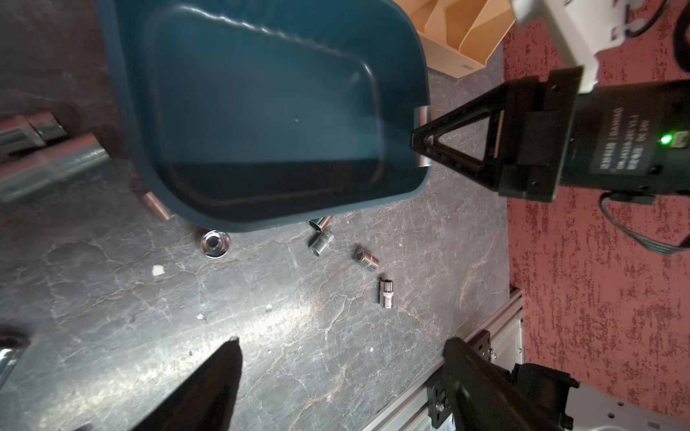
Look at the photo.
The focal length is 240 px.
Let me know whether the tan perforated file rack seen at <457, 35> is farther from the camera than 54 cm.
nope

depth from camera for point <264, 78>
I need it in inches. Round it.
8 in

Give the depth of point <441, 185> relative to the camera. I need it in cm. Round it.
39 cm

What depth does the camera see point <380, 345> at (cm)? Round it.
30 cm

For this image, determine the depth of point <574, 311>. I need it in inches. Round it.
21 in

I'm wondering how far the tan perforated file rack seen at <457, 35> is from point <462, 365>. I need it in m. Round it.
0.38 m

